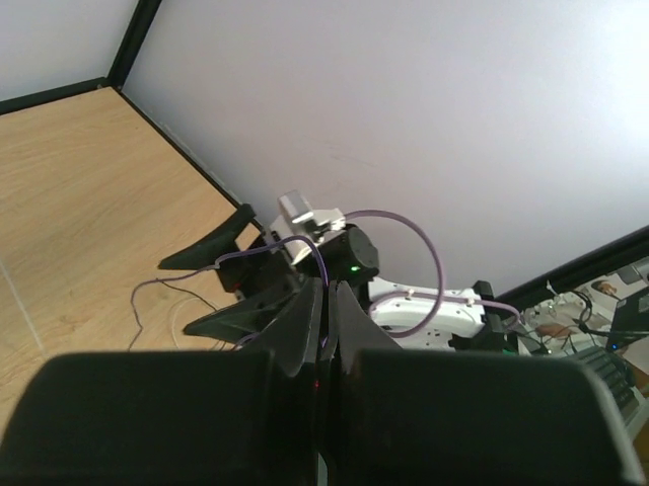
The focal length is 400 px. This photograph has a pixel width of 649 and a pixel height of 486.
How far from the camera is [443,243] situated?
35.63 inches

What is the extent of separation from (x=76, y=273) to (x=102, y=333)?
0.361 ft

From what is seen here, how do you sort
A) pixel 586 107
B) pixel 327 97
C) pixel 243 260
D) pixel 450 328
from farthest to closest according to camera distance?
1. pixel 327 97
2. pixel 586 107
3. pixel 450 328
4. pixel 243 260

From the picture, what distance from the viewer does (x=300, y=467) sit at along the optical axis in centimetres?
7.1

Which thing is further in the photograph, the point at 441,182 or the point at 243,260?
the point at 441,182

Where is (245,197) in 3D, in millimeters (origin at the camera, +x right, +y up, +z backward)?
(-205, 120, -1027)

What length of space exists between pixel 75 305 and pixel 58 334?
0.052 meters

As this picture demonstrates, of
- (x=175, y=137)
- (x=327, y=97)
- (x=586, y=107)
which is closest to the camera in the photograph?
(x=586, y=107)

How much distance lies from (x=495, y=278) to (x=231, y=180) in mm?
683

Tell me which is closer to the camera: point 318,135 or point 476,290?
point 476,290

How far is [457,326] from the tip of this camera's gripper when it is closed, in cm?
47.6

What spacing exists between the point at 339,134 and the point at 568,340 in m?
0.702

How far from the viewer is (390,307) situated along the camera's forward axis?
0.553m

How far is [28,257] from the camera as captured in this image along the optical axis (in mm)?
612

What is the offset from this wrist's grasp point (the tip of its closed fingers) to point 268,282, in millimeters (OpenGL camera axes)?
(-58, -26, -300)

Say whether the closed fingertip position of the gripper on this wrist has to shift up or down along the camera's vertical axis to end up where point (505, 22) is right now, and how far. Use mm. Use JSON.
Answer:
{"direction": "up", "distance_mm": 385}

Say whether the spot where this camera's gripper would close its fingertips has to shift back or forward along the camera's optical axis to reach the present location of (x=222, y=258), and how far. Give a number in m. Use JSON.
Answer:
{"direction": "forward", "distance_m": 0.339}

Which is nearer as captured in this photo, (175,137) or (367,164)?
(367,164)

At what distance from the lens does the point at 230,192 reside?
1.036 meters

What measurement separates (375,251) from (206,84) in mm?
622

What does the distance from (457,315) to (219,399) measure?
0.571 meters

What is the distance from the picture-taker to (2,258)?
0.588 metres

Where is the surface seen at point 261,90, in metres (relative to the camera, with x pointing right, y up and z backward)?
(-0.139, 0.333, -0.858)

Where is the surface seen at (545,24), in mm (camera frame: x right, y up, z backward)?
(355, 355, -634)

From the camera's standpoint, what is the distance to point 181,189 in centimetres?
87.4

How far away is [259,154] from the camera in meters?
0.946

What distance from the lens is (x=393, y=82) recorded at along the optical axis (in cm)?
75.8
